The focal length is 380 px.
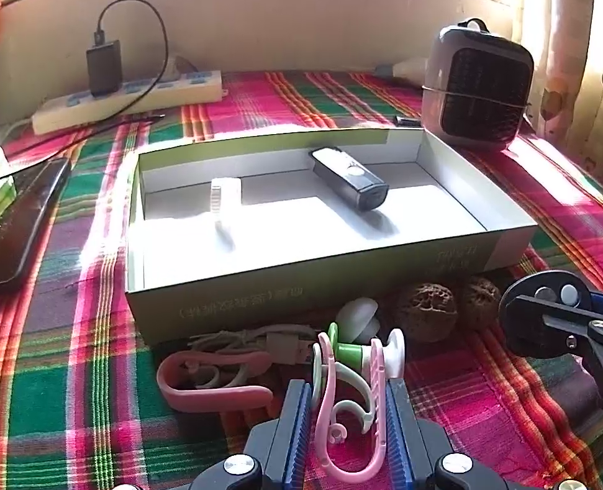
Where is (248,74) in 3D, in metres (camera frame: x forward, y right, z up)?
(0.559, -0.089, 0.270)

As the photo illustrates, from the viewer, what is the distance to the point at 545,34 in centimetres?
46.7

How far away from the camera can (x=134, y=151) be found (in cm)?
33.9

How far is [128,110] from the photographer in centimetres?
41.9

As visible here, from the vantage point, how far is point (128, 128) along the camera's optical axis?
1.282 feet

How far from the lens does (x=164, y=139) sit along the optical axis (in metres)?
0.357

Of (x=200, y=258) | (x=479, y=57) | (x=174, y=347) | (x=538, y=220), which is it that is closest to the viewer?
(x=174, y=347)

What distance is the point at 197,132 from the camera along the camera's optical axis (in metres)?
0.369

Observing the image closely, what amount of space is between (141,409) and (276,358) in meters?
0.068

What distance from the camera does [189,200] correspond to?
10.59 inches

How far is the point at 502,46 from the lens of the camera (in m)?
0.315

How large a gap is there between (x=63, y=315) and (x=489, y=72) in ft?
1.353

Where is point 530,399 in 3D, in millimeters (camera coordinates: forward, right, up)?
(156, 115, -76)

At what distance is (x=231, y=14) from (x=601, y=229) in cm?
56.9

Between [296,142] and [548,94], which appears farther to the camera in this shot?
[548,94]

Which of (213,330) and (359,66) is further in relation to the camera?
(359,66)

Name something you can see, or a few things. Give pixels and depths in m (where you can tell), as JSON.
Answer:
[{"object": "pink U-shaped clip", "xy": [351, 418], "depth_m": 0.108}, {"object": "black phone", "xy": [14, 228]}]

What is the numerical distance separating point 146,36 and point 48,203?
1.200 ft
